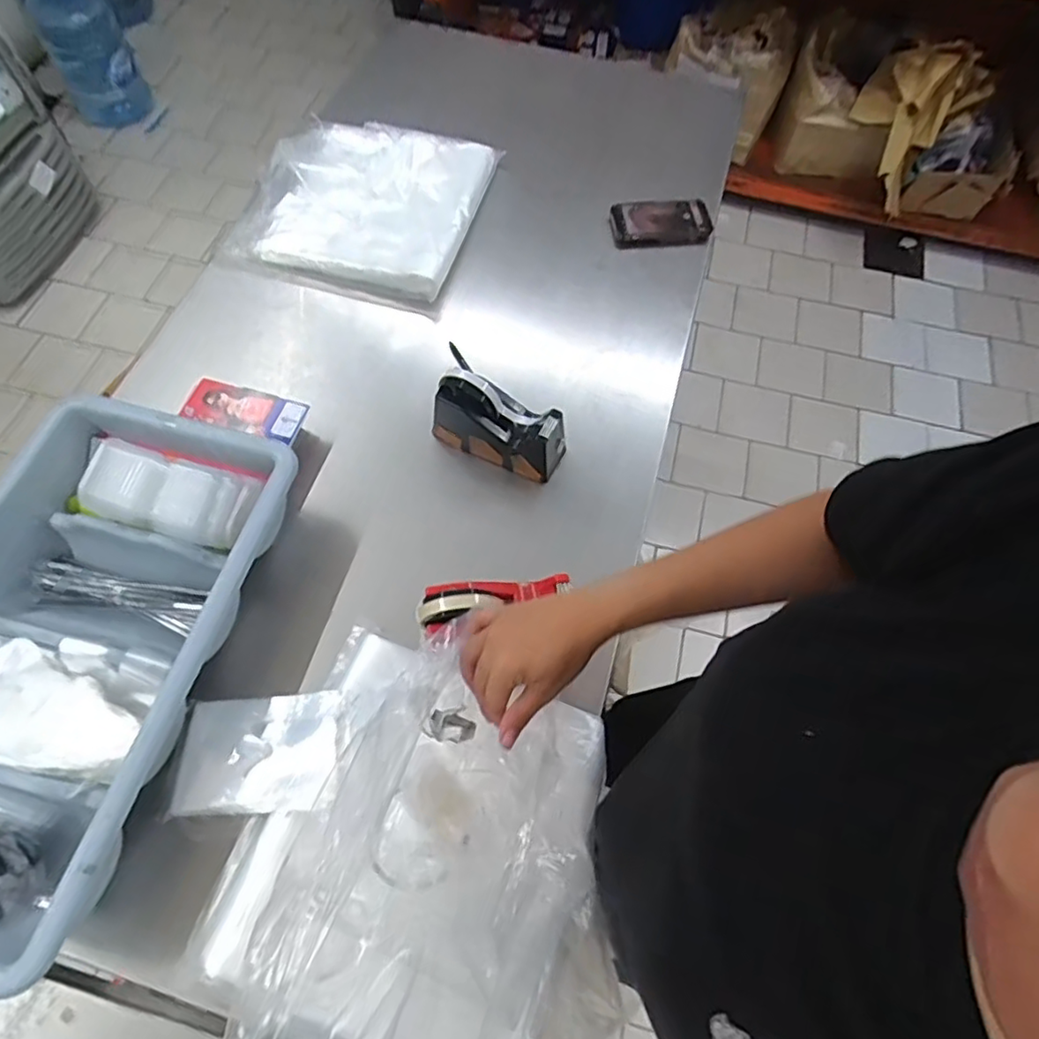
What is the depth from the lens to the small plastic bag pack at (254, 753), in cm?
60.3
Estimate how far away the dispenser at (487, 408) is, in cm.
74.5
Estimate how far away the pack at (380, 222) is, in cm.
95.1
